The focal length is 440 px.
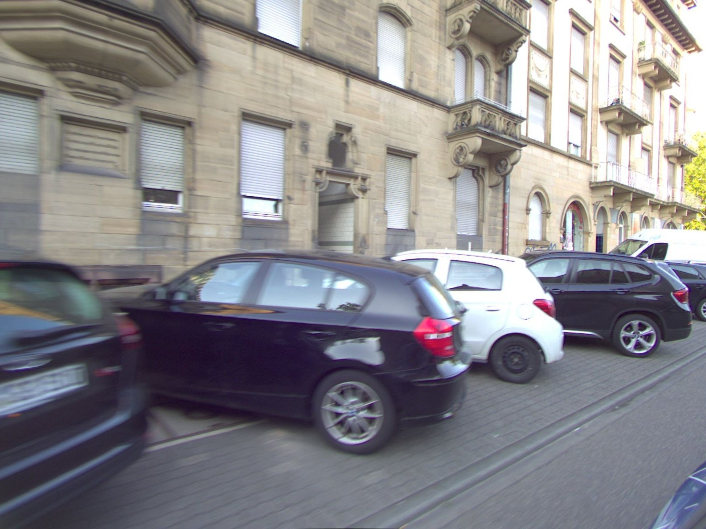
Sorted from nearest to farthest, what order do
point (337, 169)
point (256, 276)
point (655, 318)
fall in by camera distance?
point (256, 276)
point (655, 318)
point (337, 169)

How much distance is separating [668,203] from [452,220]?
68.2 ft

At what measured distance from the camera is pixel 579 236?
20.6 m

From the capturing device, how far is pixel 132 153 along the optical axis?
302 inches

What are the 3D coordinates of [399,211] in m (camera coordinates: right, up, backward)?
(1.32, 1.45, -12.37)

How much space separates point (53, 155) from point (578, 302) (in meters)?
8.60

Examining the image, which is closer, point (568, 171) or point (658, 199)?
point (568, 171)

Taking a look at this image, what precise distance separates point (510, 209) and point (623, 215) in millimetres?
12087

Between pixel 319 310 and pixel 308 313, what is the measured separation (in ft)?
1.71

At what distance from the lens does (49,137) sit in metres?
6.92

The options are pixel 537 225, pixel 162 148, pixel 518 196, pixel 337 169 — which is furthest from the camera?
pixel 537 225

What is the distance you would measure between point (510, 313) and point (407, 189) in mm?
7843

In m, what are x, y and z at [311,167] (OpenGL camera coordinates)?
(-0.96, 2.17, -10.11)

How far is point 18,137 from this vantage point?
6.82m

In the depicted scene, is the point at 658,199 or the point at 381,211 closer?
the point at 381,211

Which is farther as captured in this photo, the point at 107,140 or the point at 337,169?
the point at 337,169

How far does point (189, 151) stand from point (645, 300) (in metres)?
8.21

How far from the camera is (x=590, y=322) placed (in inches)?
272

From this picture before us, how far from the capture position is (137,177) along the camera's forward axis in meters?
7.79

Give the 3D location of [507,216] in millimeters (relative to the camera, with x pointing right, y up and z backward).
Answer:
(5411, 1623, -15363)

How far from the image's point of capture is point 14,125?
6.79 meters

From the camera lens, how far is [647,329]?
22.2 feet

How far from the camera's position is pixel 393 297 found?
3.23 meters
